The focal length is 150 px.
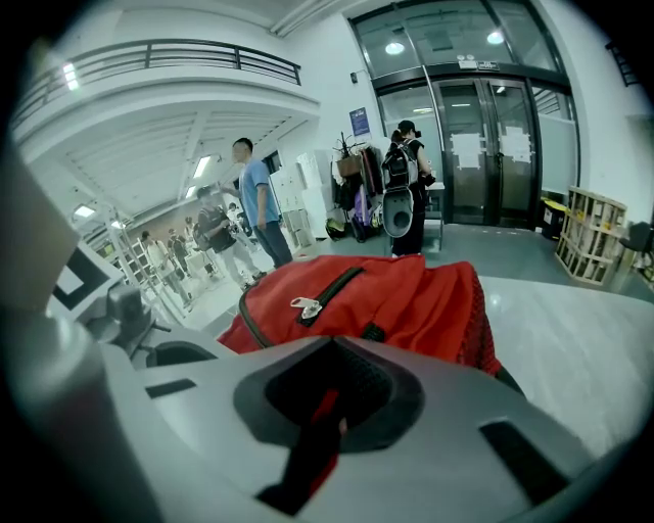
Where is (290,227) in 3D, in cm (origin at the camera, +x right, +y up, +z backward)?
(-89.8, 73.5, -322.7)

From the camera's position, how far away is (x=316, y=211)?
112.50 inches

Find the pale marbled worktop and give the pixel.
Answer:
(572,336)

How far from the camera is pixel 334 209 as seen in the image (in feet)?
9.369

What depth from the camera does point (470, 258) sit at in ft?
4.671

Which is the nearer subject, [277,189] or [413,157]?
[413,157]

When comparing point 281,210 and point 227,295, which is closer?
point 227,295

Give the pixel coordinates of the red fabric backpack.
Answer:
(409, 295)

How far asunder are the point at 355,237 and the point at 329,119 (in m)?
2.244

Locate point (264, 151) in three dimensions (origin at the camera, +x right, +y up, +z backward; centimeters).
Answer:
(-179.4, 288.8, -336.8)

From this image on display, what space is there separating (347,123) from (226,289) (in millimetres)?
3584

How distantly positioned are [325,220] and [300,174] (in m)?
1.051

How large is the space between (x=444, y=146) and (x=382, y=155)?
1049 mm

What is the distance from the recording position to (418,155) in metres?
1.115

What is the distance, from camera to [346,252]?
2.264 metres

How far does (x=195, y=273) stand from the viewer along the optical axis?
2912 millimetres

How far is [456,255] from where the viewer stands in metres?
1.540

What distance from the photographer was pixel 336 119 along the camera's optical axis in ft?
7.022

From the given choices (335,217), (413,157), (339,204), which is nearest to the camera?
(413,157)
